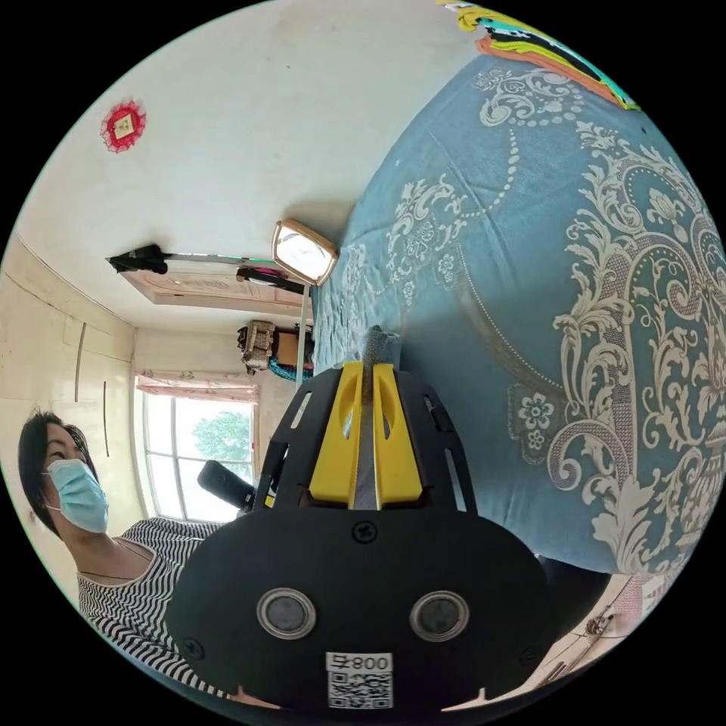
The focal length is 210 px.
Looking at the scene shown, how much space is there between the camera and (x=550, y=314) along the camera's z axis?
174 millimetres

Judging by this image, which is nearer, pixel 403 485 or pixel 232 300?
pixel 403 485

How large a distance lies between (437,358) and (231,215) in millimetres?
1199

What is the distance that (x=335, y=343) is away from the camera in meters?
0.94

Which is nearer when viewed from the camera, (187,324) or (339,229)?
(339,229)

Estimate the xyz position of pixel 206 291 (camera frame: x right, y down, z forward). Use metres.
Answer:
(-1.660, -0.807, 1.762)

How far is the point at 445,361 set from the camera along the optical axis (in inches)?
12.90

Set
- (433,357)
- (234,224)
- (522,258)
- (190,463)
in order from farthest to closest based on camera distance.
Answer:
(190,463)
(234,224)
(433,357)
(522,258)

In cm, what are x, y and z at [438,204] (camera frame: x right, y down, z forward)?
(14.3, -33.0, 33.9)

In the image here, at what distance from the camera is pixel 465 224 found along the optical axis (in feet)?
0.93

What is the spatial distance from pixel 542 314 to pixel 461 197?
0.26 meters

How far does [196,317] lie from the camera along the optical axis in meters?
2.29

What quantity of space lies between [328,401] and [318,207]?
1.07 m

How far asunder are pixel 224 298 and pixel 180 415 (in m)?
2.35

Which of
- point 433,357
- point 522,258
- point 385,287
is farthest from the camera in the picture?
point 385,287

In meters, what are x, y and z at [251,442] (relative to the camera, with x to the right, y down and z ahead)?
(-1.955, 1.237, 3.189)

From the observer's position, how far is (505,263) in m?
0.23

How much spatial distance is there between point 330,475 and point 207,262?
179.5 cm

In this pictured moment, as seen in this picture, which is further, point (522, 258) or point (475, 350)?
point (475, 350)

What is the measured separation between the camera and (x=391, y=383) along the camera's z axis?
0.10 metres

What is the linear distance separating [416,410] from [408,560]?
0.06 meters

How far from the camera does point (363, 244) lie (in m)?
0.70

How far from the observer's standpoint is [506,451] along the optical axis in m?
0.21
